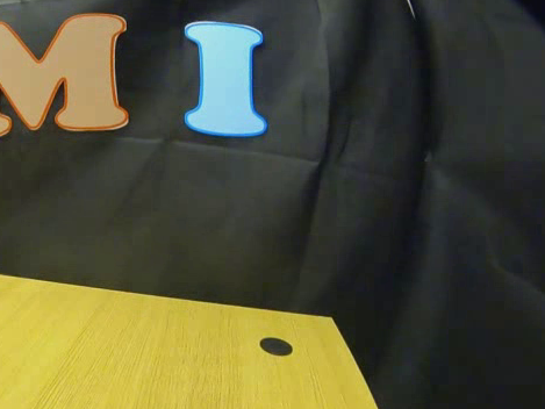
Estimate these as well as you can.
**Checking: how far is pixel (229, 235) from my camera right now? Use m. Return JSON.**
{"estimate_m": 0.760}

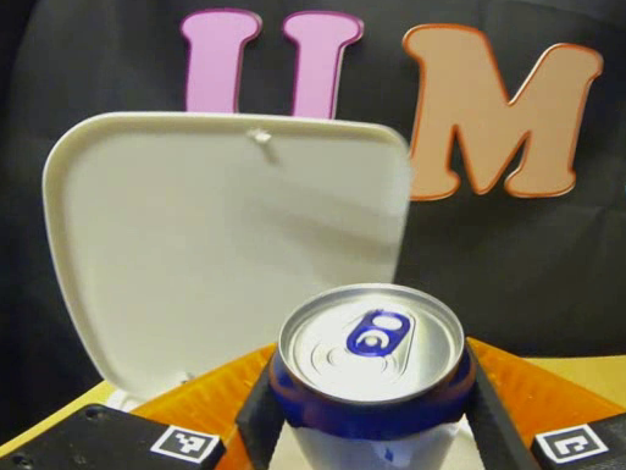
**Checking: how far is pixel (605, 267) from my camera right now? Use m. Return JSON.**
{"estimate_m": 0.569}

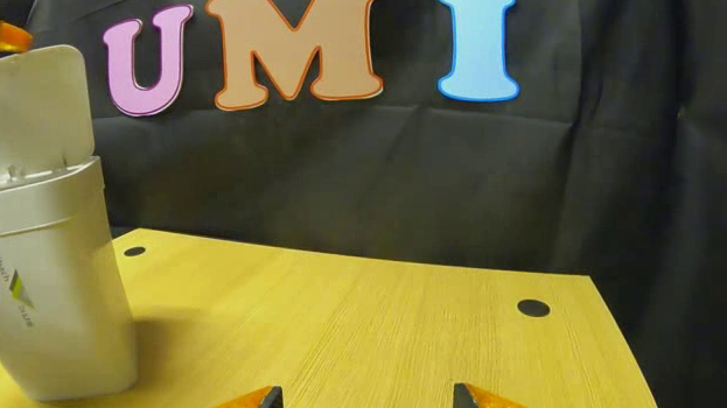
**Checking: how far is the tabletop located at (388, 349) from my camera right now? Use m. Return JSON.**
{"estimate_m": 0.437}

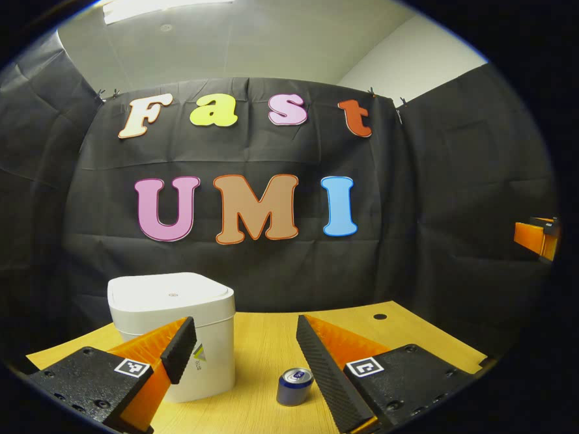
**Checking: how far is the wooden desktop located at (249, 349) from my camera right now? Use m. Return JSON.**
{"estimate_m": 0.460}

